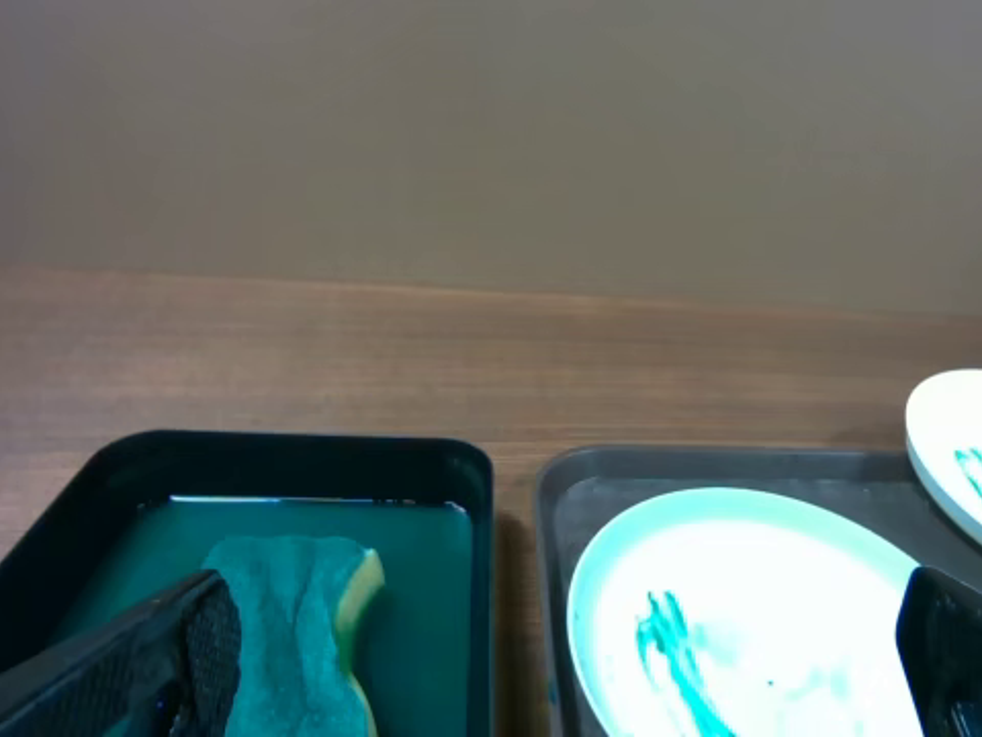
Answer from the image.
**Question:** Should the TCP slide left or right to align with the green sponge?
**Answer:** Left

**Question:** What's the remaining forward stroke to the tray at (174,490)?
**Answer:** Approx. 203 millimetres

**Question:** What's the approach-axis offset to the plate at (739,590) from the fingertips?
**Answer:** Approx. 177 millimetres

**Question:** What's the remaining forward stroke to the green sponge?
**Answer:** Approx. 131 millimetres

**Question:** Is the tray at (174,490) on the gripper's right or left side?
**Answer:** Left

**Question:** Can you see if the plate at (739,590) is left of the fingertips? Return a boolean.
**Answer:** False

